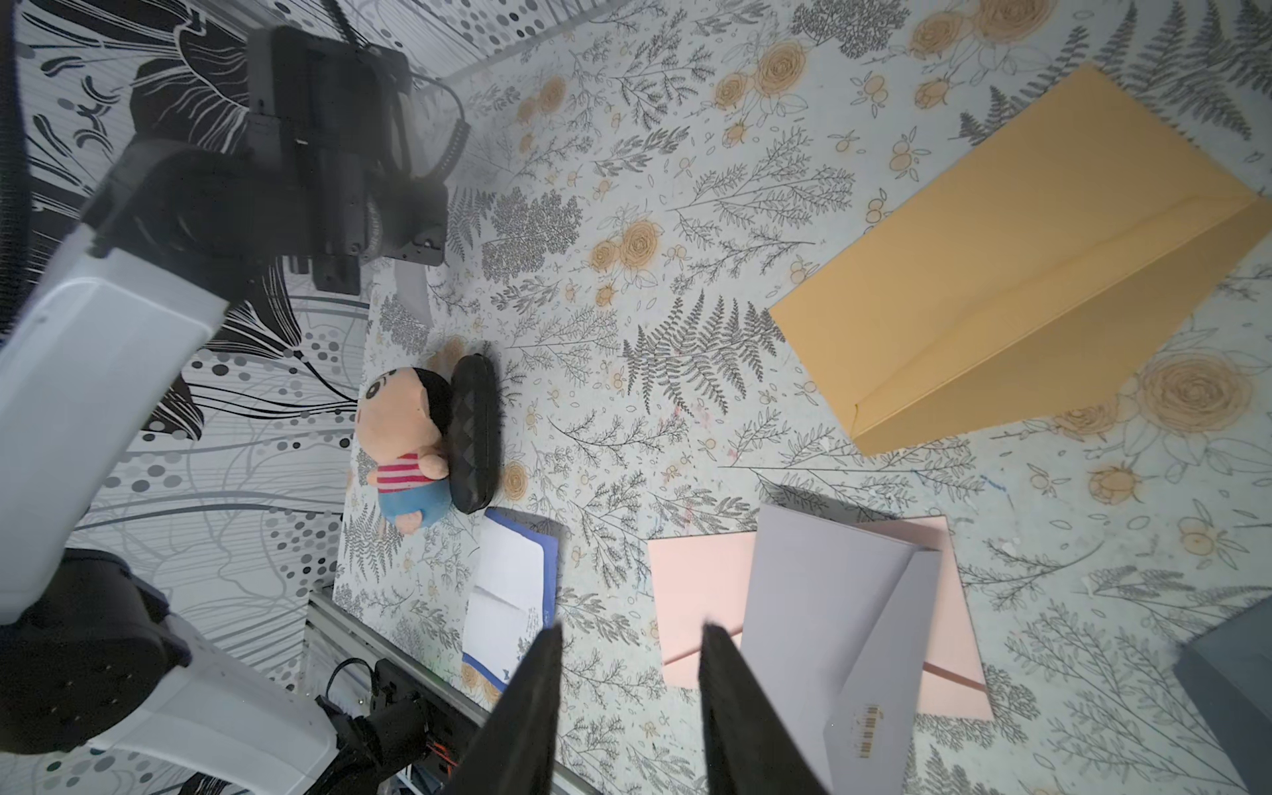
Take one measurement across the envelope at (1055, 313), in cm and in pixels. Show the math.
Real size ≈ 15.8 cm
Edge pixels: (945, 172), (1116, 391)
Size in pixels = sqrt((1116 - 945)^2 + (391 - 172)^2) = 278 px
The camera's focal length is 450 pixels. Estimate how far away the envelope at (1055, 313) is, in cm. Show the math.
Depth = focal length * real size / size in pixels = 450 * 15.8 / 278 = 25.6 cm
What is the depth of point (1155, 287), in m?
0.230
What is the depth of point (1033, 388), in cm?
24.3
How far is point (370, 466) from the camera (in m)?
0.646
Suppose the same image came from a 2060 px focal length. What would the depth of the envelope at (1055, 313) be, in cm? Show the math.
Depth = focal length * real size / size in pixels = 2060 * 15.8 / 278 = 117.1 cm
